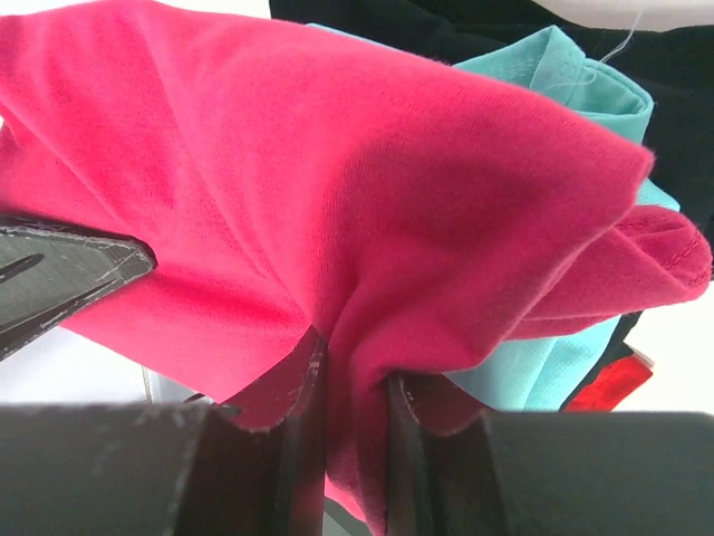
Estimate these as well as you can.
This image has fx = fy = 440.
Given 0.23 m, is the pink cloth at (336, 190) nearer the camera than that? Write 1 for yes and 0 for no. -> 1
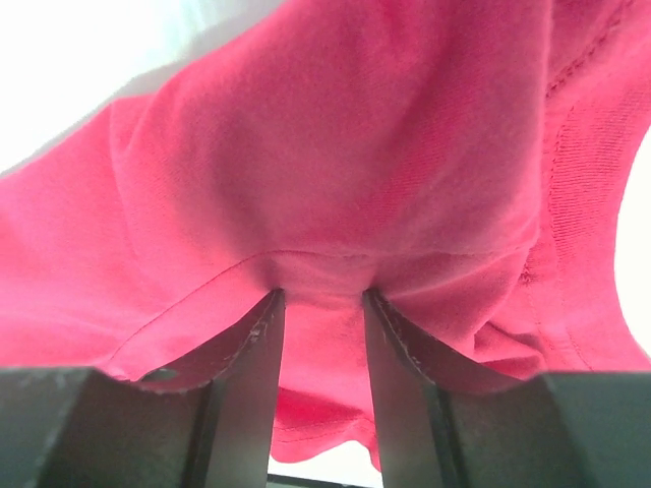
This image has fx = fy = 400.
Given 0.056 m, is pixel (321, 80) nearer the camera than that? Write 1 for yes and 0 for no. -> 0
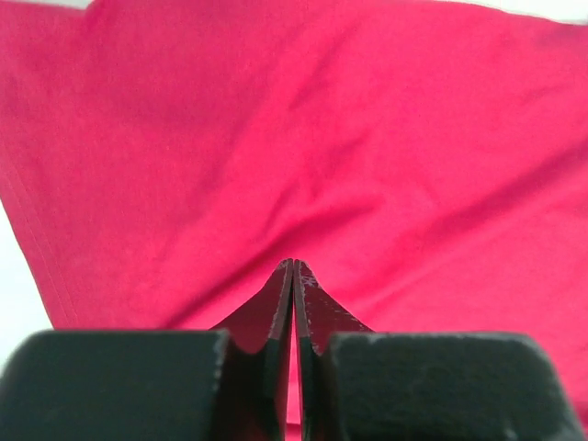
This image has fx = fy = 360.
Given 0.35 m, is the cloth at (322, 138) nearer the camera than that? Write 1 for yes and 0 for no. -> 1
